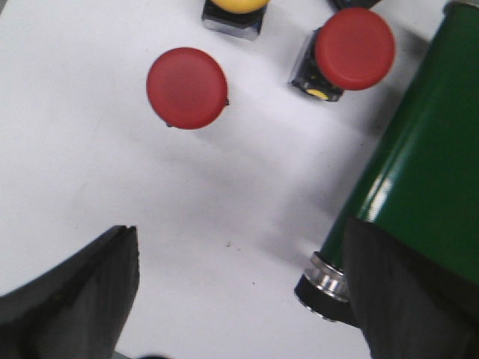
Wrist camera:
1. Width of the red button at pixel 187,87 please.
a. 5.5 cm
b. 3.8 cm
b
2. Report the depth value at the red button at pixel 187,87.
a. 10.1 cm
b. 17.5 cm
b
